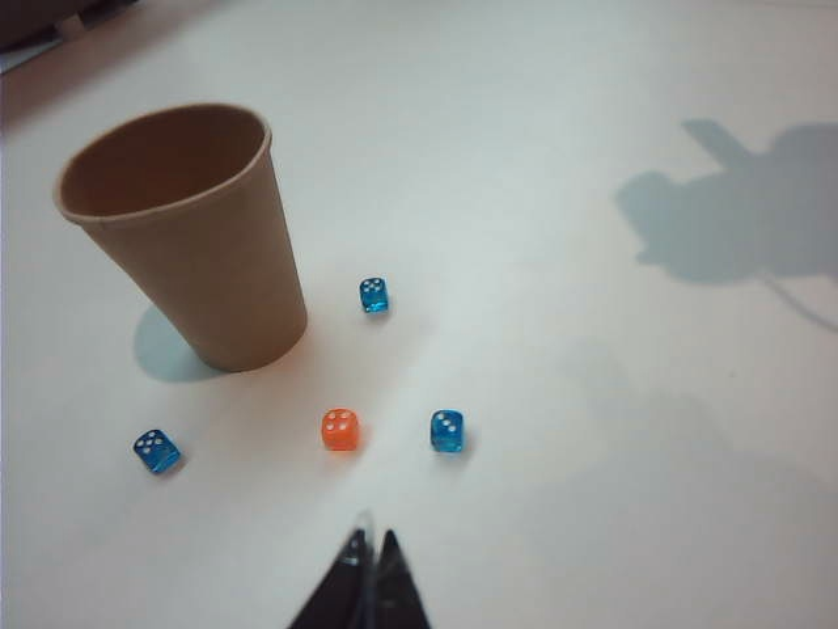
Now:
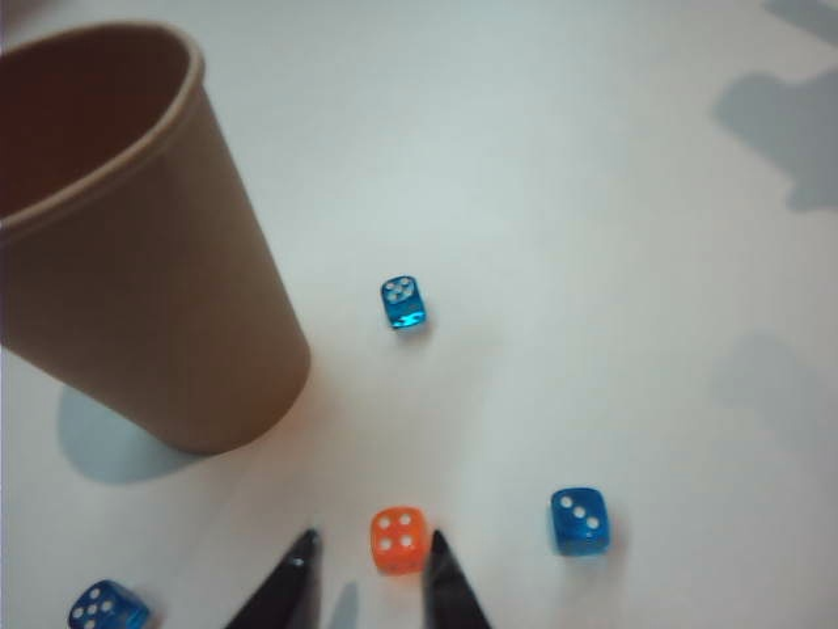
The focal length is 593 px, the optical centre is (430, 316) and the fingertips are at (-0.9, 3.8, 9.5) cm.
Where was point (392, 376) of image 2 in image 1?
[358, 340]
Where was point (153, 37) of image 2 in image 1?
[244, 118]
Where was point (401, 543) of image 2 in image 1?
[339, 427]
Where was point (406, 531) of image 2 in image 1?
[344, 421]
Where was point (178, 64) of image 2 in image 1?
[258, 136]
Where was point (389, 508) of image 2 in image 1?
[337, 409]
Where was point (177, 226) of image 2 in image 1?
[242, 224]
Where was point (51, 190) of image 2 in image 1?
[178, 198]
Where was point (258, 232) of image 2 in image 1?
[286, 234]
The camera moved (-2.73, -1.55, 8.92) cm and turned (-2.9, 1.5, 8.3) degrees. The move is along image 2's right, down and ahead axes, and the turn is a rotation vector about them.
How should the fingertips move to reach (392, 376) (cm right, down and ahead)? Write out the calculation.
Match in image 1: (358, 340)
Lens distortion: small
With the camera's turn undone = (358, 340) rotated by (2.9, -1.5, -8.3) degrees = (344, 321)
Disparity in y = 321 - 376 = -55 px
Pixels from centre = 321 - 316 = 5 px
Depth = (focal length * move down - pixels from centre * move ahead) / disparity = (593 * (-1.55) - 5 * 8.92) / (-55) = (-919.15 - 44.6) / (-55) = -963.75 / (-55) = 17.5 cm
Right of the camera = (x - centre x) * depth / focal length = (392 - 430) * 17.5 / 593 = -1.1 cm
Down from the camera = (y - centre y) * depth / focal length = (376 - 316) * 17.5 / 593 = 1.8 cm
From the fingertips = (right, down, depth) - fingertips = (-1.1, 1.8, 17.5) - (-0.9, 3.8, 9.5) = (-0.2, -2.0, 8.0) cm
Is that point where the fingertips would close? no
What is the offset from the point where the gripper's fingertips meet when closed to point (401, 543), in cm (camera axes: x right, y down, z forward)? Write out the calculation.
Match in image 1: (339, 427)
Lens distortion: small
With the camera's turn undone = (339, 427) rotated by (2.9, -1.5, -8.3) degrees = (339, 410)
Disparity in y = 410 - 543 = -133 px
Pixels from centre = 410 - 316 = 94 px
Depth = (focal length * move down - pixels from centre * move ahead) / disparity = (593 * (-1.55) - 94 * 8.92) / (-133) = (-919.15 - 838.48) / (-133) = -1757.63 / (-133) = 13.2 cm
Right of the camera = (x - centre x) * depth / focal length = (401 - 430) * 13.2 / 593 = -0.6 cm
Down from the camera = (y - centre y) * depth / focal length = (543 - 316) * 13.2 / 593 = 5.1 cm
From the fingertips = (right, down, depth) - fingertips = (-0.6, 5.1, 13.2) - (-0.9, 3.8, 9.5) = (0.3, 1.3, 3.7) cm
Is that point where the fingertips would close? no
